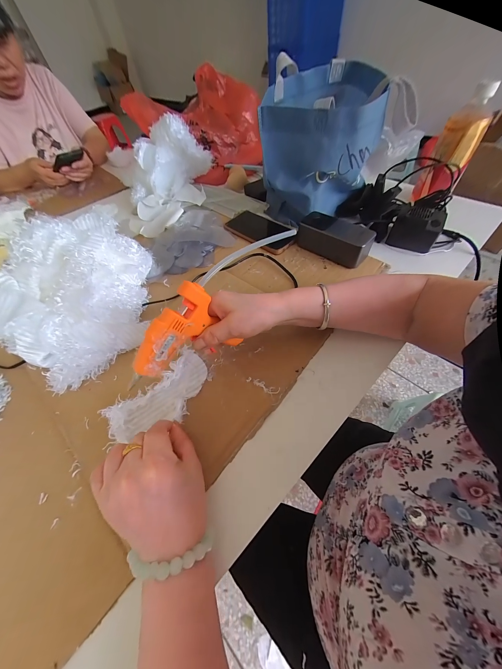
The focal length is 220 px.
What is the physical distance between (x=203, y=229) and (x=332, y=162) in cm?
28.4

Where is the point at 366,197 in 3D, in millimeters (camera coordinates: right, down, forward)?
(239, -284, 463)

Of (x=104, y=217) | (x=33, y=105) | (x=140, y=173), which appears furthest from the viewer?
(x=33, y=105)

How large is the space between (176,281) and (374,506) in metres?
0.431

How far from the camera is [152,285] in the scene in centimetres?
42.8

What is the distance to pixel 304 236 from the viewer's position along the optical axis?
0.432 m

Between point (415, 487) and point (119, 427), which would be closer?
point (415, 487)

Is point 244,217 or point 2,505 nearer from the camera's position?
point 2,505

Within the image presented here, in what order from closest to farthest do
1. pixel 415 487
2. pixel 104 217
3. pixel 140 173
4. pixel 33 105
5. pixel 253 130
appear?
pixel 415 487, pixel 104 217, pixel 140 173, pixel 253 130, pixel 33 105

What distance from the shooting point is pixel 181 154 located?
567mm

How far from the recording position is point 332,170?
393 mm

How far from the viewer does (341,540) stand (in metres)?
0.246

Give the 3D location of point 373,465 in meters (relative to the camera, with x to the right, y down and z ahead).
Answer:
(0.163, 0.174, 0.297)

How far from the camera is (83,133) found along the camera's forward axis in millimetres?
943

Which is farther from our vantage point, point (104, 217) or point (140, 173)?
point (140, 173)

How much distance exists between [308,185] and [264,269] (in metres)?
0.186

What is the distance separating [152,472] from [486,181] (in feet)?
7.285

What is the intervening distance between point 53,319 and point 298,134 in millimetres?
470

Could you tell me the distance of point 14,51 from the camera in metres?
0.682

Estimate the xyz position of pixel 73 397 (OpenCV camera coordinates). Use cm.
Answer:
(-24.9, 8.9, 31.4)

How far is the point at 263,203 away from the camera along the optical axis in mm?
556

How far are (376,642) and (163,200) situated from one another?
77.3cm

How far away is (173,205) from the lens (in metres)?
0.591
